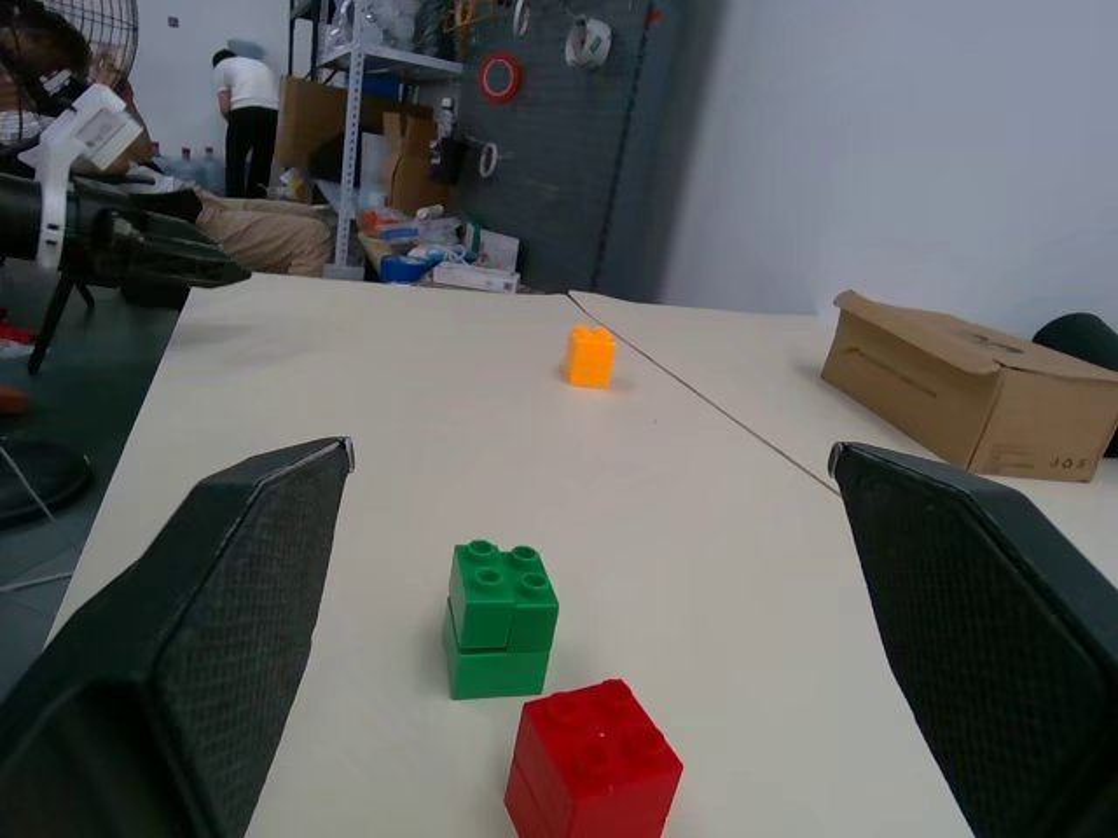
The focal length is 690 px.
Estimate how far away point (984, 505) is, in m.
0.071
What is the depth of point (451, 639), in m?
0.231
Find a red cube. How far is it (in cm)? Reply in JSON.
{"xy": [591, 765], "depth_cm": 16.3}
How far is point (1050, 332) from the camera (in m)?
0.661
